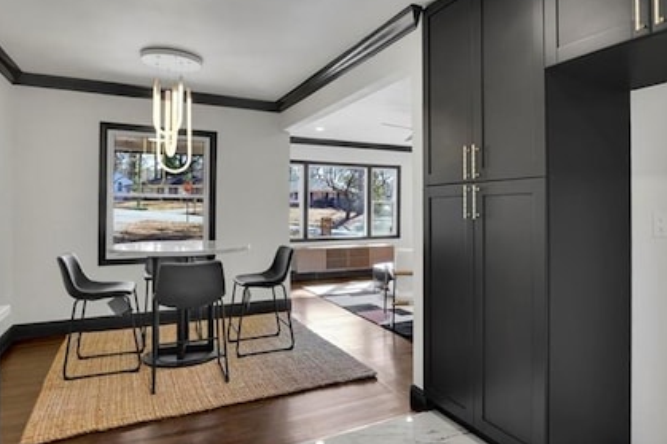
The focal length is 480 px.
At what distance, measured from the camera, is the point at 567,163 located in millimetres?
2023

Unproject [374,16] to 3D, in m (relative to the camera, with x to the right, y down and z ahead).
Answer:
(0.28, -1.34, 3.12)

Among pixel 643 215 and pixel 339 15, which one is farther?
pixel 339 15

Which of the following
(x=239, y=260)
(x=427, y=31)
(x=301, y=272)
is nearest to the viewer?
(x=427, y=31)

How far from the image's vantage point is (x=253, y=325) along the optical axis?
5327mm

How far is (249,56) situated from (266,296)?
2877mm

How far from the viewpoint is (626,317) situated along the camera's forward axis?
2212 mm

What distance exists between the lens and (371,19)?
3.17m

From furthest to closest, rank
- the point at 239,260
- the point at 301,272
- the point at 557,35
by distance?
the point at 301,272, the point at 239,260, the point at 557,35

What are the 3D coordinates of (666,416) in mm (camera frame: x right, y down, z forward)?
(1569, 919, 2089)

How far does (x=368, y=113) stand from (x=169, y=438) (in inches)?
181

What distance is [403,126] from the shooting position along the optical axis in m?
7.24

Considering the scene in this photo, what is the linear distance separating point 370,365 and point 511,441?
174 cm

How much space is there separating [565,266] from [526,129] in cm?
65

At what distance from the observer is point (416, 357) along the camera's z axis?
306cm

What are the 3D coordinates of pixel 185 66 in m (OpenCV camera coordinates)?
(-1.25, -1.36, 4.39)

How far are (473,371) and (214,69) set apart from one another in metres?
3.52

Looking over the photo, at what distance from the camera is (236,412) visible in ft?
10.2

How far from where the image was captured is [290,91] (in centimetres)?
537

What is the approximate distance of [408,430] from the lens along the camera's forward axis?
2.70 metres

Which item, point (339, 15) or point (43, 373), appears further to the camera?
point (43, 373)

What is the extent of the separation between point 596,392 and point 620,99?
1.41 m
